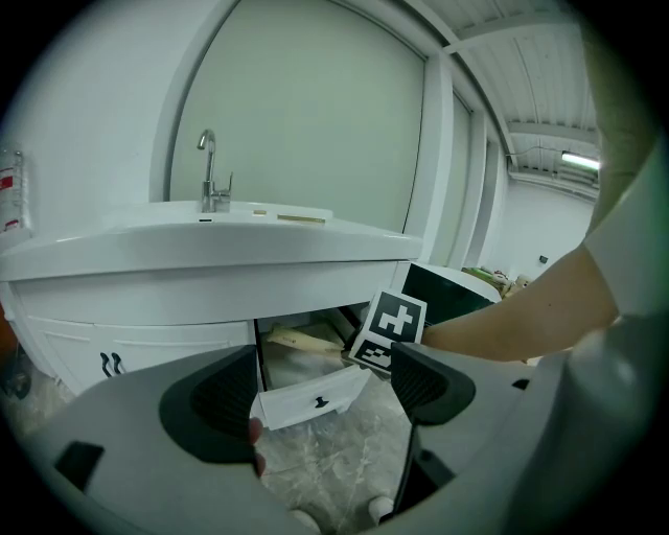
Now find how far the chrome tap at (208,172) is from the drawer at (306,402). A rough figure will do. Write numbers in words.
seven hundred fifteen millimetres
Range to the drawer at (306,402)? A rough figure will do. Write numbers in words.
three hundred millimetres
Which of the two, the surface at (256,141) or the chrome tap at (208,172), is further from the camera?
the surface at (256,141)
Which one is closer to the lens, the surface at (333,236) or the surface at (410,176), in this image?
the surface at (333,236)
